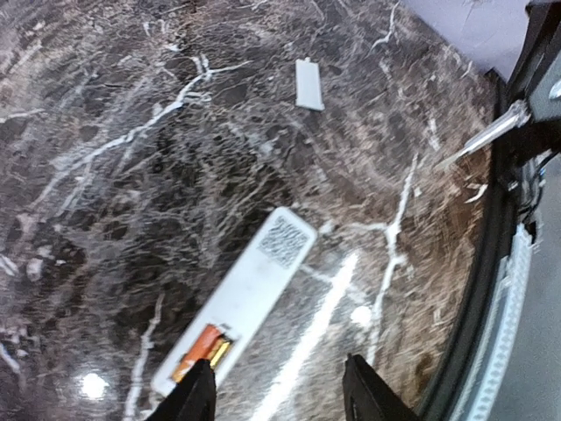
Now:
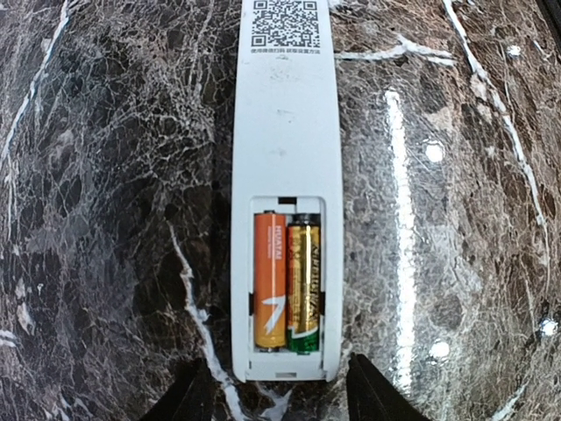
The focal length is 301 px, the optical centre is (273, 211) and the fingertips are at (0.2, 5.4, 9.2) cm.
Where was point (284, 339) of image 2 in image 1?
[181, 381]
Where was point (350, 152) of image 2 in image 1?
[269, 318]
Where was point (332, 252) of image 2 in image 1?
[230, 359]
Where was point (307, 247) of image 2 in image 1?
[220, 350]
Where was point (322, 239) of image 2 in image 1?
[230, 351]
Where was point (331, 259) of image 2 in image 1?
[227, 361]
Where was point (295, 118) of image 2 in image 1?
[254, 294]
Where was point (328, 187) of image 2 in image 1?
[247, 331]
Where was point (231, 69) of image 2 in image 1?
[245, 236]
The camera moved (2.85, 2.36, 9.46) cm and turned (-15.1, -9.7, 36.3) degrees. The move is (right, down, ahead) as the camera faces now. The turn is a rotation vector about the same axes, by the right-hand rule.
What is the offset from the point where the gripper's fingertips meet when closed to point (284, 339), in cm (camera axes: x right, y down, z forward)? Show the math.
Match in image 1: (181, 381)
Lens distortion: too large to triangulate
Depth ≈ 9.0 cm
Right of the camera ≈ 0.4 cm
Down from the camera ≈ 4.1 cm
Offset = (right, down, depth) − fingertips = (0.4, 4.1, 9.0) − (0.2, 5.4, 9.2) = (0.2, -1.3, -0.2) cm
Between the fingers? maybe
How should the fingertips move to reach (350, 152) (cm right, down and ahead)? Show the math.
Match in image 1: (269, 318)
Lens distortion: too large to triangulate
Depth ≈ 11.5 cm
Right of the camera = (x − centre x) × depth / focal length = (350 − 273) × 11.5 / 301 = 2.9 cm
Down from the camera = (y − centre y) × depth / focal length = (152 − 211) × 11.5 / 301 = -2.3 cm
Offset = (right, down, depth) − fingertips = (2.9, -2.3, 11.5) − (0.2, 5.4, 9.2) = (2.7, -7.7, 2.3) cm
Between the fingers? no
